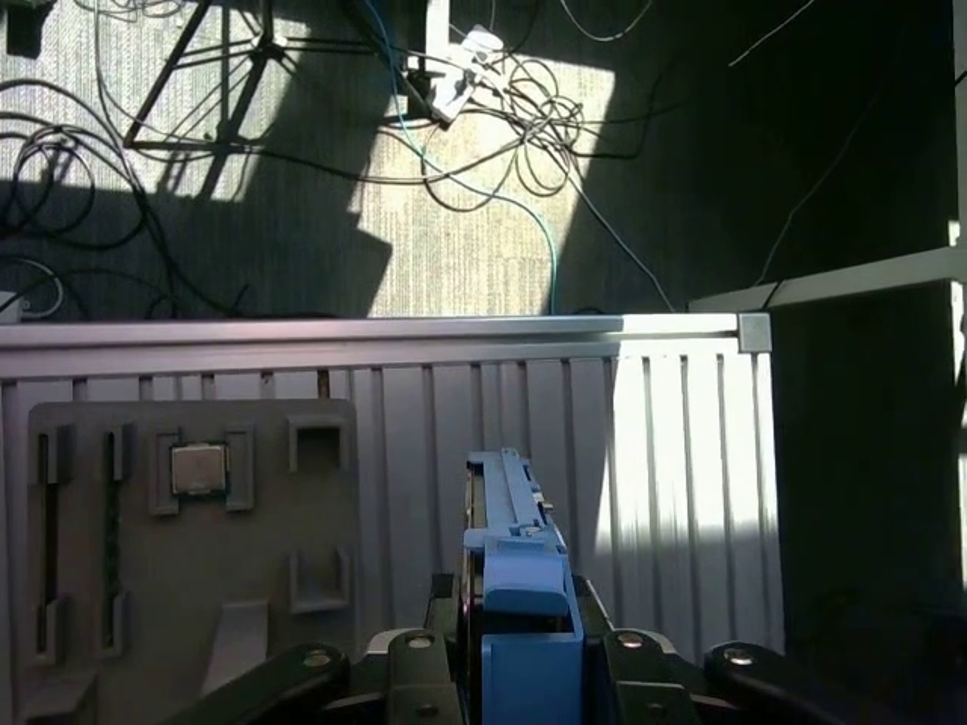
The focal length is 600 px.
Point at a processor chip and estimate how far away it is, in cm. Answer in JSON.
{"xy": [200, 464], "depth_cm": 40.0}
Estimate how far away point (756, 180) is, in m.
1.634
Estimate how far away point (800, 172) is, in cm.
168.1
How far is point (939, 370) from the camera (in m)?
1.781
